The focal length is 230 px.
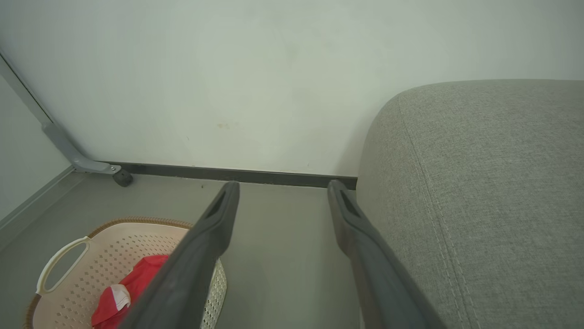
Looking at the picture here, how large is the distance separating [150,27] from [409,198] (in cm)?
57.3

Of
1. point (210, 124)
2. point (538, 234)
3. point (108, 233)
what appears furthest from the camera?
point (210, 124)

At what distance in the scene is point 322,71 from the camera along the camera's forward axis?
431mm

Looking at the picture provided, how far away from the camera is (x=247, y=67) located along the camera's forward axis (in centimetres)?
45.8

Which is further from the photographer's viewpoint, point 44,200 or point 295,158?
point 44,200

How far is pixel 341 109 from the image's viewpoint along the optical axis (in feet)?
1.558

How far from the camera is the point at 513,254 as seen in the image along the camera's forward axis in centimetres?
13.3

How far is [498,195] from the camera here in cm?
16.2

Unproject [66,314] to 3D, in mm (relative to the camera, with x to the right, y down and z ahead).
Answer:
(-403, 234, 376)

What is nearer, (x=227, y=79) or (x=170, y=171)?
(x=227, y=79)

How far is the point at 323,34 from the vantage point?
1.265 ft

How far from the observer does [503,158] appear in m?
0.183

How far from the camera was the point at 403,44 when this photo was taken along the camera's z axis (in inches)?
14.46

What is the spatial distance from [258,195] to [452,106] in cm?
50.6

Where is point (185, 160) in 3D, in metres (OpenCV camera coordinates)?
(-0.334, -0.074, 0.702)

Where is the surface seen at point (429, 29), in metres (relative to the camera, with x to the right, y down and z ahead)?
(0.220, -0.247, 0.343)

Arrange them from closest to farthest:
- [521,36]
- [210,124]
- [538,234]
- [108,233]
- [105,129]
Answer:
[538,234]
[521,36]
[108,233]
[210,124]
[105,129]

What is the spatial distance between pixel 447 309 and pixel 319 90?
0.421 metres

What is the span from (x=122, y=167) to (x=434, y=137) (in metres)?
0.929

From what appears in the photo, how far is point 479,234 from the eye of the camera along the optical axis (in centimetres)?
15.1

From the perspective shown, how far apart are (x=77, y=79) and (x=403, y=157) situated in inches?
32.05

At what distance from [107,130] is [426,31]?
0.866m

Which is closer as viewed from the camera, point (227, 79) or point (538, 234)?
point (538, 234)
